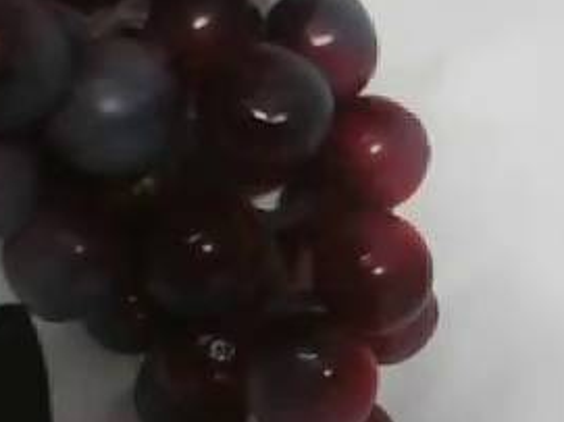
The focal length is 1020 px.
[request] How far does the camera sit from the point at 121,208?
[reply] about 126 millimetres
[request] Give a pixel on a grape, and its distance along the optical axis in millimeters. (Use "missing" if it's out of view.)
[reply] 194,233, 122 millimetres
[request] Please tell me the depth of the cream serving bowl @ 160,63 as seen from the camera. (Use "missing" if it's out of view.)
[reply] missing
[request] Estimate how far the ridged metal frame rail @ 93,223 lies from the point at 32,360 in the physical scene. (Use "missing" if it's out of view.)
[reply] missing
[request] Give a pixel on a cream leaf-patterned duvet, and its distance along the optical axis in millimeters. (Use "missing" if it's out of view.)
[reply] missing
